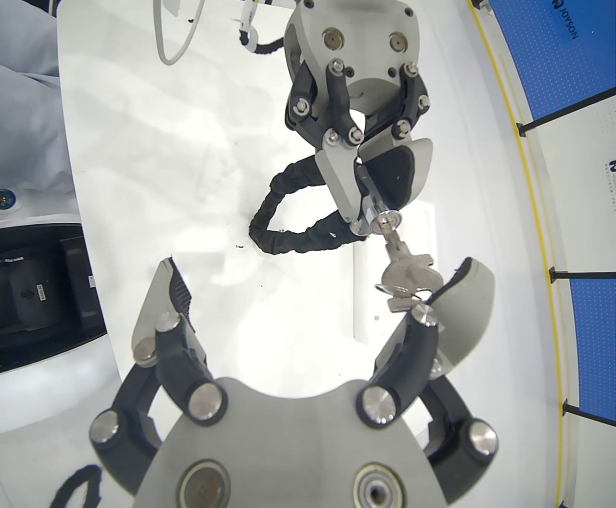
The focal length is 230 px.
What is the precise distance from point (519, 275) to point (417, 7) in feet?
7.752

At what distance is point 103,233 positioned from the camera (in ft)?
1.052

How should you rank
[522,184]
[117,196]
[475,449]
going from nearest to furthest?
[475,449]
[117,196]
[522,184]

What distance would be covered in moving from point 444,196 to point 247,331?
1656mm

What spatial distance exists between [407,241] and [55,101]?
0.721 metres

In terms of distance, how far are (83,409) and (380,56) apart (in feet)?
3.975

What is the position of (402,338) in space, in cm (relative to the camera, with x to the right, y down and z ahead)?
(3.6, 3.2, 7.8)

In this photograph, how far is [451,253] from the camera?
149.9cm

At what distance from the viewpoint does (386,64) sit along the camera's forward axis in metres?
0.120

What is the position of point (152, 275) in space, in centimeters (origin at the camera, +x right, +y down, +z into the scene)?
(-21.6, 4.2, 34.0)

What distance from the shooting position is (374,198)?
0.452 ft

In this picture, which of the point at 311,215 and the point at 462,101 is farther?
the point at 462,101

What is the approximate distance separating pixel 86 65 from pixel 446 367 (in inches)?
21.87

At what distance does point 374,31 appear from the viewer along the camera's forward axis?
11.5cm

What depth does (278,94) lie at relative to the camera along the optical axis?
17.38 inches

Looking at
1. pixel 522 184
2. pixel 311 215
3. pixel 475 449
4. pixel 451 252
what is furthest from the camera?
pixel 522 184

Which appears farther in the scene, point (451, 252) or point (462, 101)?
point (462, 101)

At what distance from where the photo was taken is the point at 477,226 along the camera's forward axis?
164.2 centimetres

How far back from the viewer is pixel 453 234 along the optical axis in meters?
1.522

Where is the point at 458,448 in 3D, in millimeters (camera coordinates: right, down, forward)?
(45, 55, 58)

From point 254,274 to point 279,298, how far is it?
6.4cm

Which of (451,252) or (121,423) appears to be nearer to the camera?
(121,423)

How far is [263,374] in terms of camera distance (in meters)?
0.392
